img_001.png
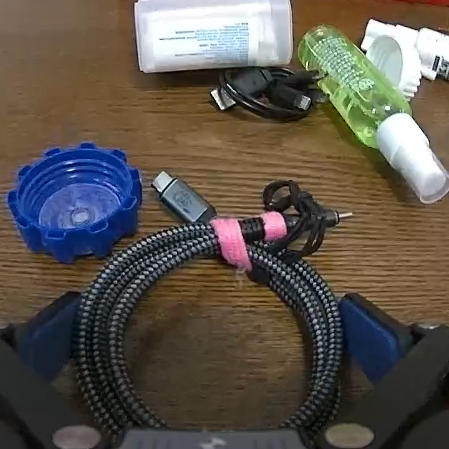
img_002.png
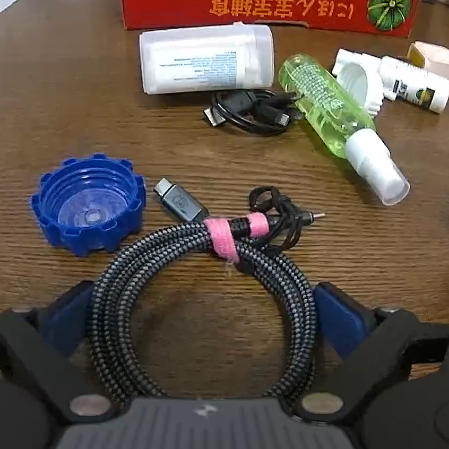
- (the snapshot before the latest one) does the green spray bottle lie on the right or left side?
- right
